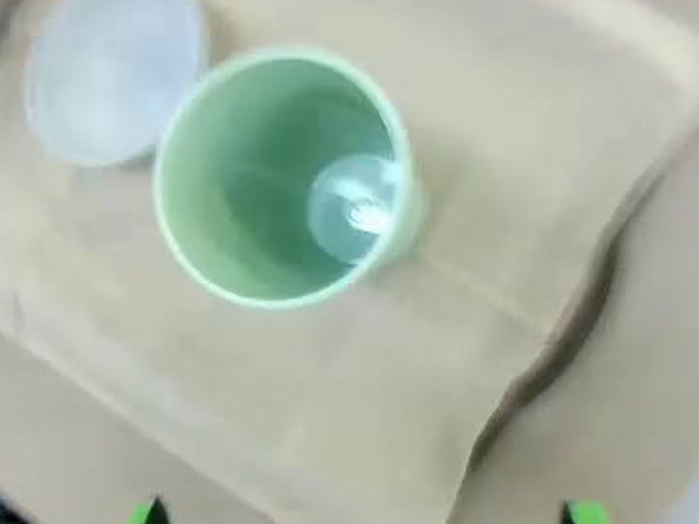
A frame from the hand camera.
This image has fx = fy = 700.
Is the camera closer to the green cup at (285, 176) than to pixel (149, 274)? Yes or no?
Yes.
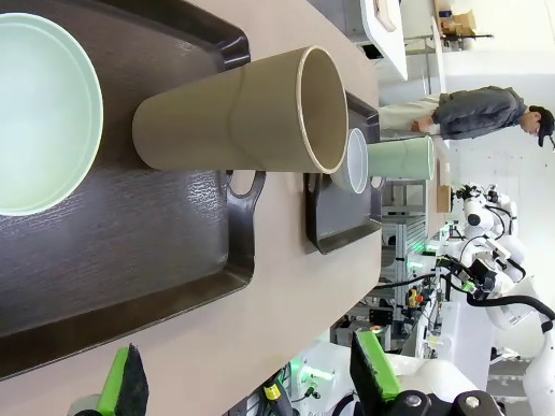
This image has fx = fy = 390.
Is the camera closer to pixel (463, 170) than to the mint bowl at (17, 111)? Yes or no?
No.
